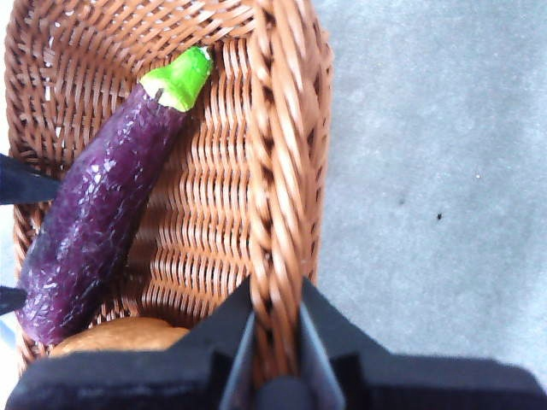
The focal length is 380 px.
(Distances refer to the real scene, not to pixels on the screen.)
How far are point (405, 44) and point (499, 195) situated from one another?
121 millimetres

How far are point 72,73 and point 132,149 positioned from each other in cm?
9.0

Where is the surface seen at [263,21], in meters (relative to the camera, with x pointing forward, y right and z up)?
(0.104, -0.004, 0.049)

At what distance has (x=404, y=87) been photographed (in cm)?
26.5

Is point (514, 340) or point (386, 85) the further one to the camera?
point (386, 85)

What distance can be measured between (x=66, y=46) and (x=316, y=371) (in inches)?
9.04

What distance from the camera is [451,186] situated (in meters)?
0.243

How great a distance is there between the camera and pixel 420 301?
24.2 cm

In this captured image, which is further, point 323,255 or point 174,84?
point 323,255

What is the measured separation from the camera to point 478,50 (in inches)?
9.77

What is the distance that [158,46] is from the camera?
217mm

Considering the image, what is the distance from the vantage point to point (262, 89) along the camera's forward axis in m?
0.105

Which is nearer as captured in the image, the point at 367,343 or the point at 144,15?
the point at 367,343

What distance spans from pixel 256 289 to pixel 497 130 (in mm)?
206

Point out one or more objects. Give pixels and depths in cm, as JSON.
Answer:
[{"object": "purple eggplant", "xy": [95, 221], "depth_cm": 18.4}, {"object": "orange-brown potato-like tuber", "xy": [120, 336], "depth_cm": 17.3}, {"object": "braid", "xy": [273, 317], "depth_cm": 9.9}]

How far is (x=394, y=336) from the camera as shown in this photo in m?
0.245

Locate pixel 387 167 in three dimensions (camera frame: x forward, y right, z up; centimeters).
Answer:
(26.2, 7.3, 2.5)

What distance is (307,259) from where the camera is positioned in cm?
11.4
